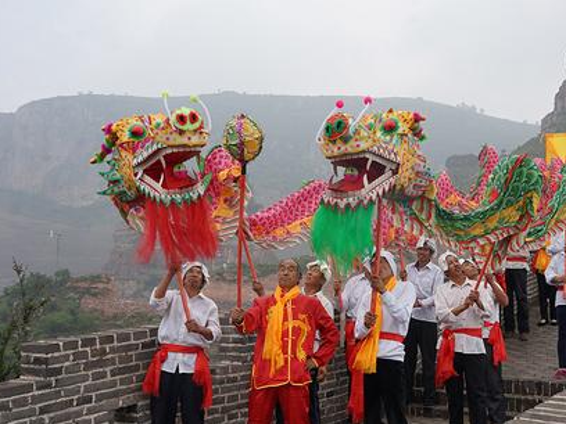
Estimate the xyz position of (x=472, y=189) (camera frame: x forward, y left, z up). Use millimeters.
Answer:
(9052, -2348, 285)

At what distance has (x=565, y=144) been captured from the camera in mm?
14910

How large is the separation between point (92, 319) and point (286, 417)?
28020mm

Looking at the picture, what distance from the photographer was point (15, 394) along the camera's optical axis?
15.3ft

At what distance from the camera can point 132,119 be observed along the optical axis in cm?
520

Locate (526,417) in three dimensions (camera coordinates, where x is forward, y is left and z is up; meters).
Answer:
(4.23, -1.43, -1.21)

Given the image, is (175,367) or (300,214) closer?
(175,367)

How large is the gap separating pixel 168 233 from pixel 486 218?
279 centimetres

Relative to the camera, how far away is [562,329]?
24.6ft

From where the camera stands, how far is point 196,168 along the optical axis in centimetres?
558

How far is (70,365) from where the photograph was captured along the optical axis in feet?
16.5

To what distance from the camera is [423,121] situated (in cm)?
538

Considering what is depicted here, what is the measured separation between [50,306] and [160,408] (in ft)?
97.5

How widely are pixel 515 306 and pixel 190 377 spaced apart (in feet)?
22.0

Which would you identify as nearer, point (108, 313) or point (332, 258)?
point (332, 258)

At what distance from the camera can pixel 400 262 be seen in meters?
7.75

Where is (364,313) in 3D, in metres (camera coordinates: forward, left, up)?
(5.09, -0.56, -0.71)

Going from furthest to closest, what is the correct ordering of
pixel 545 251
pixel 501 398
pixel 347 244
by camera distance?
pixel 545 251, pixel 501 398, pixel 347 244

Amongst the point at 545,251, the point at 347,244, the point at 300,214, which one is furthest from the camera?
the point at 545,251

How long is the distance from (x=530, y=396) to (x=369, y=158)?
3680 mm

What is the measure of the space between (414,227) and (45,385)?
3017mm

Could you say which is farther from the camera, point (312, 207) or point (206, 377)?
point (312, 207)

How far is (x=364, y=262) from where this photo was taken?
232 inches
